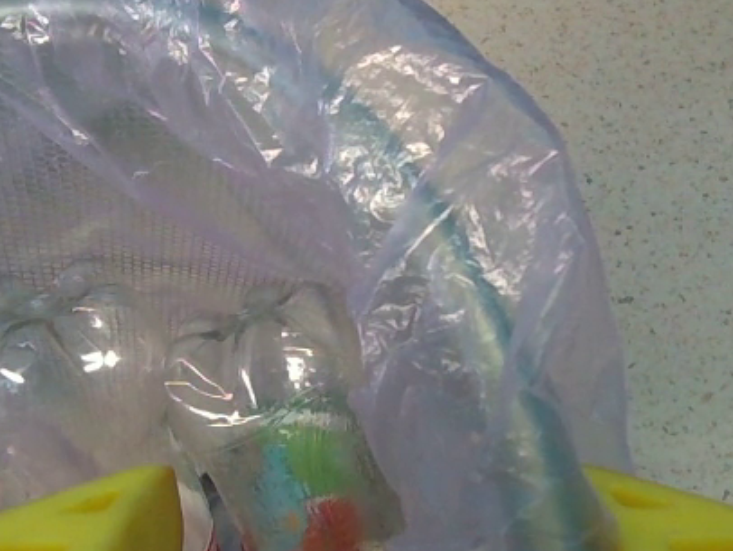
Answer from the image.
What's the camera depth reading for the bin at 528,342?
a: 0.056 m
b: 0.084 m
c: 0.038 m
d: 0.025 m
Answer:
b
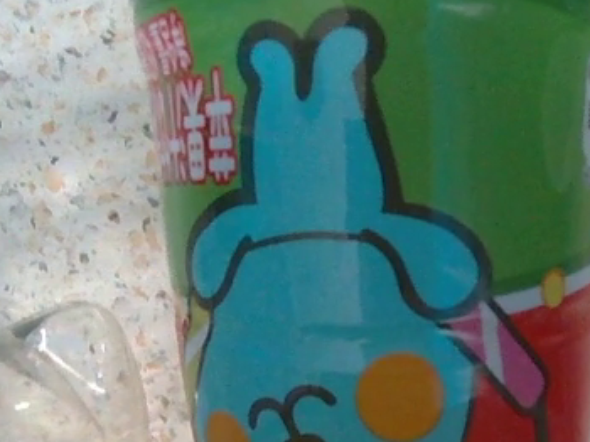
What's the camera depth reading for the spot at pixel 391,194?
a: 0.061 m
b: 0.031 m
c: 0.119 m
d: 0.016 m
Answer:
a
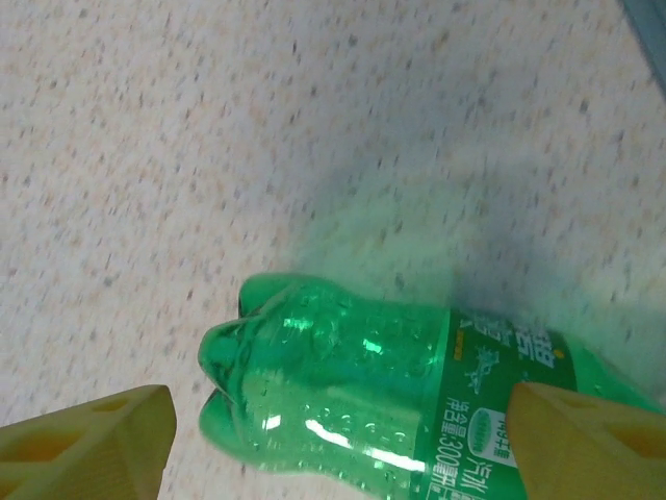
What's the camera depth reading for the green bottle at 355,384?
a: 0.033 m
b: 0.112 m
c: 0.061 m
d: 0.018 m
Answer:
b
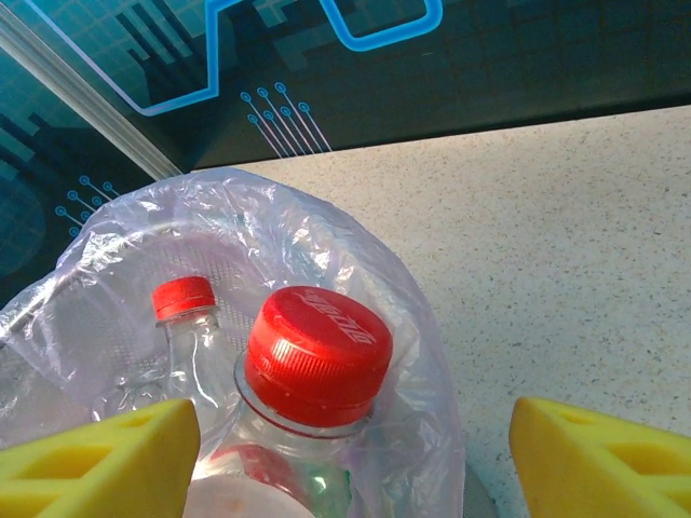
What's the camera depth reading for the red cap at 315,350?
a: 0.036 m
b: 0.085 m
c: 0.055 m
Answer:
b
